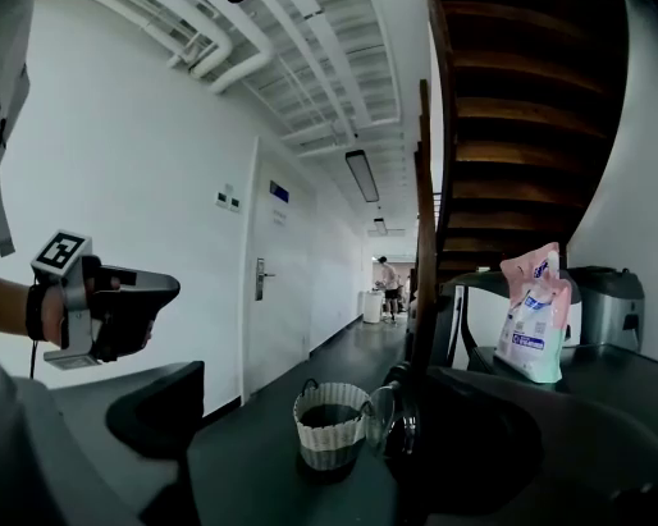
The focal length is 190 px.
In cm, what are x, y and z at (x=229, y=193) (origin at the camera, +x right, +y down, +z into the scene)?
(-65.8, -47.6, 116.5)

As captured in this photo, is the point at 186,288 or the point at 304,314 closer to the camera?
the point at 186,288

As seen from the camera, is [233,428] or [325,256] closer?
[233,428]

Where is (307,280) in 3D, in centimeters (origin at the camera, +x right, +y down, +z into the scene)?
(-24.3, 20.7, 220.7)

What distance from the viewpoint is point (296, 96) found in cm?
139.6

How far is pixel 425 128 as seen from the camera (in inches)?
50.12

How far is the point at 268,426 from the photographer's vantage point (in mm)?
980

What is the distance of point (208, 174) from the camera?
99.5 cm

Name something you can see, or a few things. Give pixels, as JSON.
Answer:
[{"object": "wooden staircase", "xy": [516, 109]}]

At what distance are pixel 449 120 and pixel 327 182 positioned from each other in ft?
6.783

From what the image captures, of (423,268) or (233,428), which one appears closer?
(233,428)

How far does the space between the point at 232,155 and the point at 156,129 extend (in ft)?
1.783

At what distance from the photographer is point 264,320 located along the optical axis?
4.889ft

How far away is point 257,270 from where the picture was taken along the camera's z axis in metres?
1.437

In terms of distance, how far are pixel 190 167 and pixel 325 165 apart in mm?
2024

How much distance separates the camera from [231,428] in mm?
892

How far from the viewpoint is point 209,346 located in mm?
993

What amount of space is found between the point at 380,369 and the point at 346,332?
154.9cm
